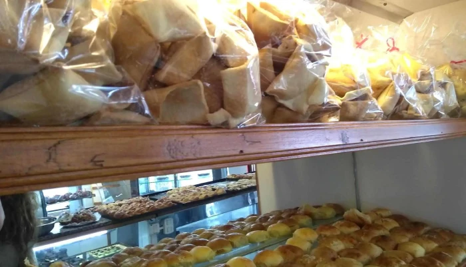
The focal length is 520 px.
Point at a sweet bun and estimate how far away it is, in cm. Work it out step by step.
Location: (355, 255)
Edge pixels: (339, 251), (370, 259)
Apparent span = sqrt((370 - 339)^2 + (259 - 251)^2) = 32 px
Real span ≈ 6.5 cm
Distance from the camera = focal length * real span / apparent span = 520 * 6.5 / 32 = 105.6 cm
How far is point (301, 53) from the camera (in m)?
0.797
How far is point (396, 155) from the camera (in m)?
1.335
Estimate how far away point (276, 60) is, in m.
0.804
